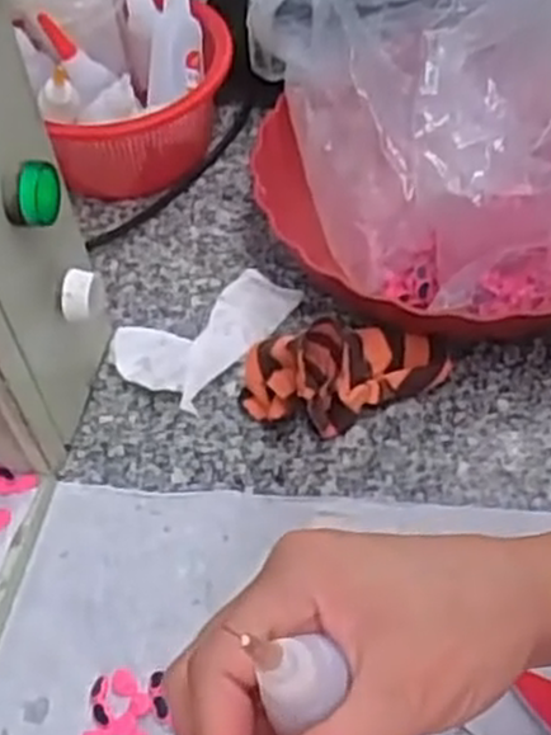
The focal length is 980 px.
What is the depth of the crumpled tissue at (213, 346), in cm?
55.4
